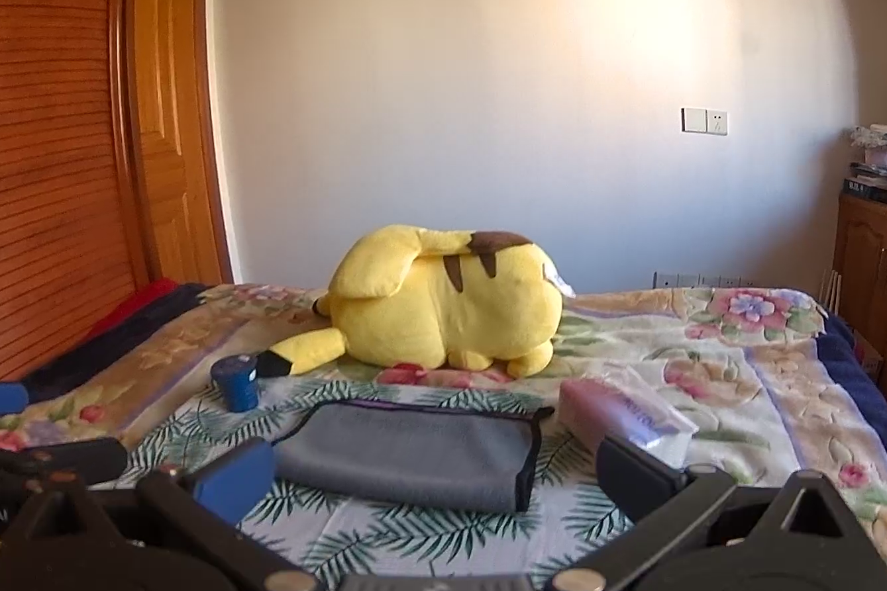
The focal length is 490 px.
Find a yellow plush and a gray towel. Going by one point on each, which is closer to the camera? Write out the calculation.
Yellow plush: pixel (426, 298), depth ~ 77.1 cm
Gray towel: pixel (374, 451), depth ~ 54.6 cm
Depths: 54.6 < 77.1
Closer: gray towel
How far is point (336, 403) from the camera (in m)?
0.649
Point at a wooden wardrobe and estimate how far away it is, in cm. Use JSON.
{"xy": [36, 220], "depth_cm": 68.2}
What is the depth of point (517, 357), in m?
0.771
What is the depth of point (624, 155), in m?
1.533
